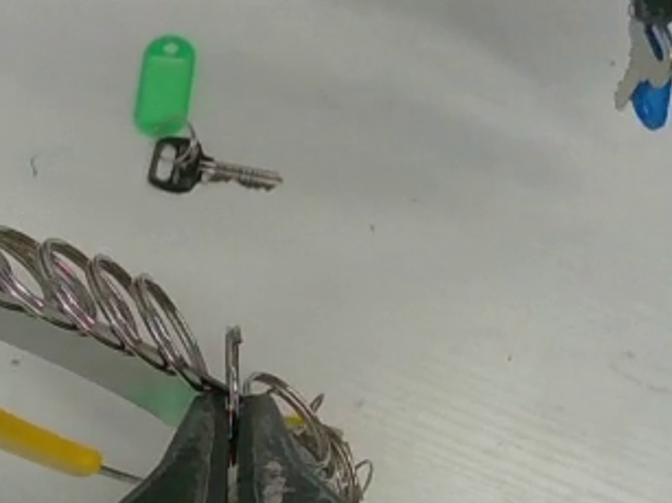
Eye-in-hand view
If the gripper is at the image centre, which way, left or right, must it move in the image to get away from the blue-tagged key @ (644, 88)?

Left

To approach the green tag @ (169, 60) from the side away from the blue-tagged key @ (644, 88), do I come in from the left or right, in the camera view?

Left

